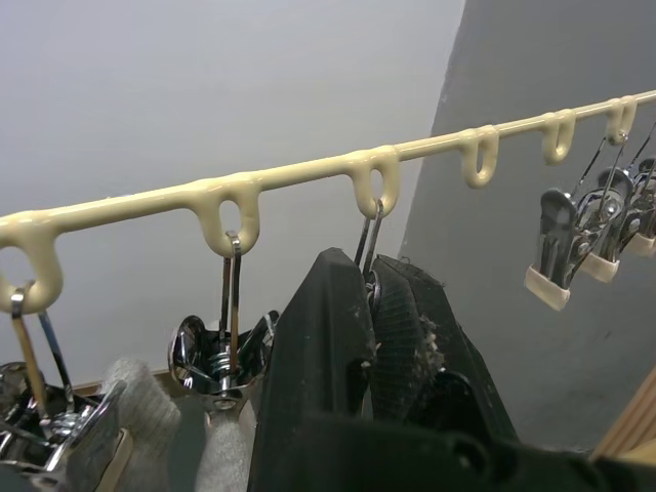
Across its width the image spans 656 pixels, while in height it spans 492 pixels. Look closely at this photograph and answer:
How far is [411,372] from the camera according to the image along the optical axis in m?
0.067

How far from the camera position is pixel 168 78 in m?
0.648

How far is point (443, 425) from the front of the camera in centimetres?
6.4

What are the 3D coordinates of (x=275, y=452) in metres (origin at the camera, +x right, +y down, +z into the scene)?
(-0.008, 0.032, 0.062)

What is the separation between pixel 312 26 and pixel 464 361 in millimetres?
713

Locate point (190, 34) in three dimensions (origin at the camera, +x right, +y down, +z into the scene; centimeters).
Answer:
(-21.0, -32.5, 61.4)

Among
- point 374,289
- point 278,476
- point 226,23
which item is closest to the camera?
point 278,476

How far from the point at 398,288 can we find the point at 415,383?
0.022m

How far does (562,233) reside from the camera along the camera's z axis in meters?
0.171

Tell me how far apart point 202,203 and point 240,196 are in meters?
0.010

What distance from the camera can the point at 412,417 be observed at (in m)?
0.065

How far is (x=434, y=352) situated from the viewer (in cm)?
6.7

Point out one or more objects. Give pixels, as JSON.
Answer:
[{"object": "light grey sock", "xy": [151, 424]}]

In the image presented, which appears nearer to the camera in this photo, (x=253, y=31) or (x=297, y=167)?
(x=297, y=167)

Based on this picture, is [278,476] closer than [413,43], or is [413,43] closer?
[278,476]

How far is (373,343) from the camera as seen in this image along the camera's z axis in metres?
0.066

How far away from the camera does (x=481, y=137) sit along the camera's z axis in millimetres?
144

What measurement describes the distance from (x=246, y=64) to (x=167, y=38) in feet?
0.413
